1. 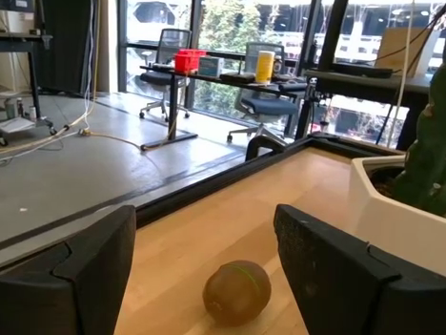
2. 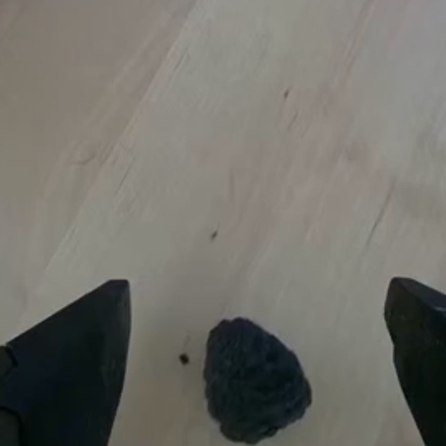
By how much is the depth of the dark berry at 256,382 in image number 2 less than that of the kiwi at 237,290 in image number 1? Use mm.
138 millimeters.
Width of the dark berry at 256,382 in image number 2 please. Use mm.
Approx. 23 millimeters.
